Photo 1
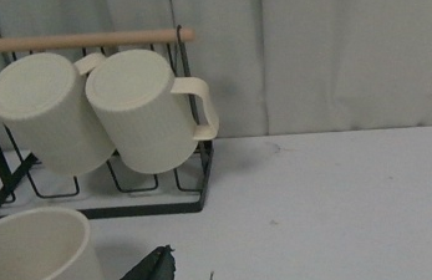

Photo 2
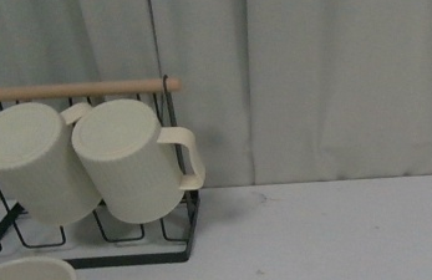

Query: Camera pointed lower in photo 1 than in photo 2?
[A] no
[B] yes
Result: B
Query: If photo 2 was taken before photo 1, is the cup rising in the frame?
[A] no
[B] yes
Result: B
